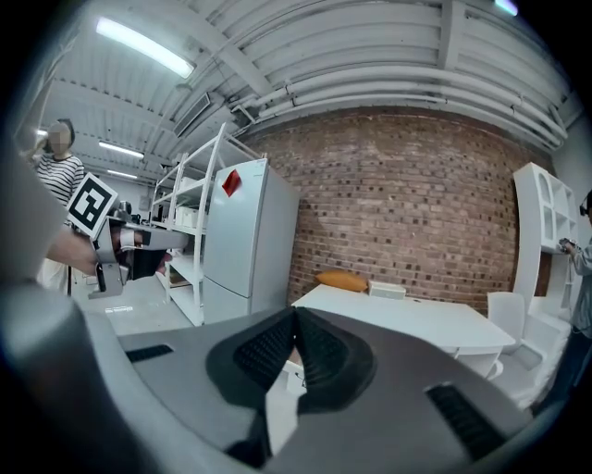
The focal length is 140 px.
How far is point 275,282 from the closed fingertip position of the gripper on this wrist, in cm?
103.3

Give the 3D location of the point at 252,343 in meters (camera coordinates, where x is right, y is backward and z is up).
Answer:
(-0.023, -0.061, -0.055)

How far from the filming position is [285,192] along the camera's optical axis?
1024 mm

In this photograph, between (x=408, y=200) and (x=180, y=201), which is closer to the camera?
(x=408, y=200)

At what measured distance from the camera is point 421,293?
0.83 metres

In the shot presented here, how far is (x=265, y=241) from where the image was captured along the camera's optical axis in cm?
89.4

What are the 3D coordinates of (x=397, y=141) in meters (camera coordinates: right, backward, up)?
(0.919, -0.964, 0.876)

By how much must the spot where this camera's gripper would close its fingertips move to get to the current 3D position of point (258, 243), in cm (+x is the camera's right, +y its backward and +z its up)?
(-22.2, -72.1, 1.2)

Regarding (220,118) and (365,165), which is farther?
(220,118)

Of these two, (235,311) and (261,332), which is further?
(235,311)

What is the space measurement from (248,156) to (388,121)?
1487 millimetres

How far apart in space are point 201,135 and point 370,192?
2808 millimetres

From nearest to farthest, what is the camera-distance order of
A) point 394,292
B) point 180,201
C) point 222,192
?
1. point 394,292
2. point 222,192
3. point 180,201

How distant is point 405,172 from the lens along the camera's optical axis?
3.073 feet

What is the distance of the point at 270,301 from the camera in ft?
3.41

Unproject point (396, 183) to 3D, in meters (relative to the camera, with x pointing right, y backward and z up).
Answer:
(0.824, -0.972, 0.441)

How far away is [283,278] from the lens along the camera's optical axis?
119.8cm

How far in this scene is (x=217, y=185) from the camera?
95.7 centimetres

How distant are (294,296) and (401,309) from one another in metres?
0.93

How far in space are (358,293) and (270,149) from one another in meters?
1.83

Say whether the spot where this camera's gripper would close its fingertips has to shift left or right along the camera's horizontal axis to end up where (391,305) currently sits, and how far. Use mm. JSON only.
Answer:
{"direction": "right", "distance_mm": 604}

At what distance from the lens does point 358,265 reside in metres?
1.08

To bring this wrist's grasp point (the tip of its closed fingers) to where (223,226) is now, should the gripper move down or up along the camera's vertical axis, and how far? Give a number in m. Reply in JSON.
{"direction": "up", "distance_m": 0.127}

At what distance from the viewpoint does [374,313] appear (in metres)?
0.65

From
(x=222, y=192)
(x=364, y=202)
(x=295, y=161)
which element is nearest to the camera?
(x=222, y=192)

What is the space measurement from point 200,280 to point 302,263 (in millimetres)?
917

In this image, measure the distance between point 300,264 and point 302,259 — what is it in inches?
1.91
